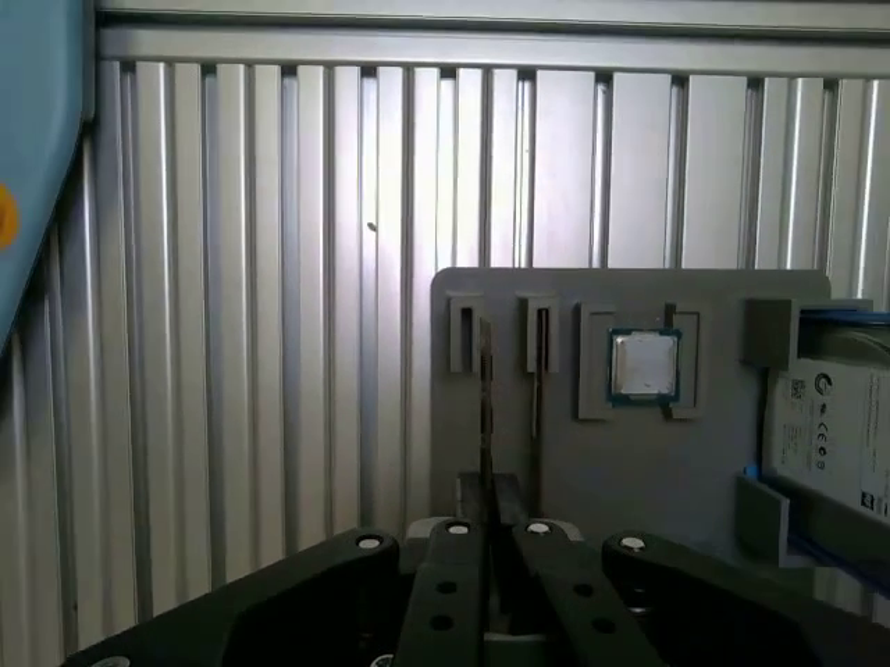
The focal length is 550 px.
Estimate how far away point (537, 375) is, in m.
0.267
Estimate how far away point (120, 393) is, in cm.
28.3
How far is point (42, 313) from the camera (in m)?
0.279
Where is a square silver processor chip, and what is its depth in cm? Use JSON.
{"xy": [644, 355], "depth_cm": 26.8}
